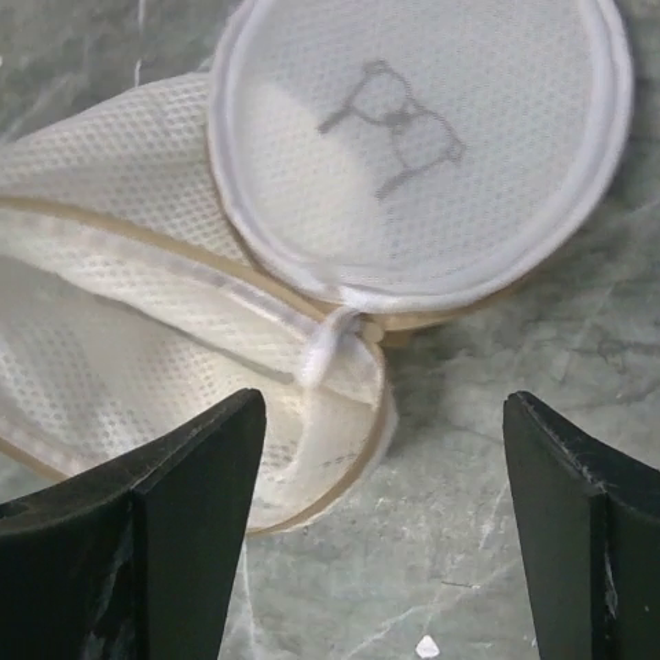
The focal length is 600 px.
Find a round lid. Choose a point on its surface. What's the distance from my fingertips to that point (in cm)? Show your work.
Where the fingertips would meet: at (383, 402), depth ≈ 14.9 cm
Round lid: at (422, 117), depth ≈ 23.3 cm
Ahead = object depth - fingertip depth = 23.3 - 14.9 = 8.4 cm
Right of the fingertips ≈ 1.2 cm
Down from the fingertips ≈ -10.1 cm
Straight-line distance = √(ahead² + right² + down²) = √(8.4² + 1.2² + (-10.1)²) = 13.2 cm
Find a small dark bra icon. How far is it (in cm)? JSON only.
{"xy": [381, 102], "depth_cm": 23.9}
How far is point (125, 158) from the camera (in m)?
0.236
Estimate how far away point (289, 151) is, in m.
0.238
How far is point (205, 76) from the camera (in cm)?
25.4
